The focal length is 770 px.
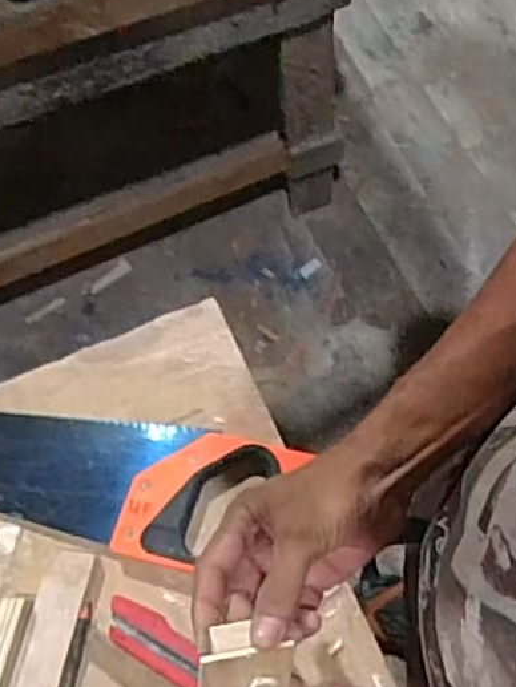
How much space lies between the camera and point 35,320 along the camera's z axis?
151.9cm

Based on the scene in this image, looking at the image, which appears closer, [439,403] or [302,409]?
[439,403]

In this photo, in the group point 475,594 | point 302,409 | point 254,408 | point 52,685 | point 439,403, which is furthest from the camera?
point 302,409

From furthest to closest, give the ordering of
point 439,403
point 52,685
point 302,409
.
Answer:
1. point 302,409
2. point 52,685
3. point 439,403

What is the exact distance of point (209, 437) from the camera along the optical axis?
0.65m

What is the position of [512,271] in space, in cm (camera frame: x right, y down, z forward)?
(15.2, -4.3, 44.5)

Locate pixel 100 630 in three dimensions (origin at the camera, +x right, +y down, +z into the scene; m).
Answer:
(-0.117, 0.218, 0.614)

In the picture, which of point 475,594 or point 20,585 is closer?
point 475,594

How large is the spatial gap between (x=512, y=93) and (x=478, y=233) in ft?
1.11

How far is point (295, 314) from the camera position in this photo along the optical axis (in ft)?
4.90

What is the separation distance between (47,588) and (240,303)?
3.052 feet

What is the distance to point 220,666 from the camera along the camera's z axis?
412 millimetres

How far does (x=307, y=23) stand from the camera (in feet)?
3.64

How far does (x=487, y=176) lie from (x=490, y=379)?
123.1 cm

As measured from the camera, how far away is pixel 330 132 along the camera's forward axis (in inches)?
53.70

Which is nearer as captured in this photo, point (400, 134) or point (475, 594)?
point (475, 594)

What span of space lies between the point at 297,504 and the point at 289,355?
105.3 centimetres

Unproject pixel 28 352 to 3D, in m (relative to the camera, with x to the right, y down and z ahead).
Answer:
(-0.425, 0.014, 1.511)

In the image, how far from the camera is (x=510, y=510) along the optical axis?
1.084 ft

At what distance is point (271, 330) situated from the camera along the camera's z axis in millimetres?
1493

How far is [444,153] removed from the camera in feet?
5.25

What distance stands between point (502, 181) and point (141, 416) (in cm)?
113.6

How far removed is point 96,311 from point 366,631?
1.04m
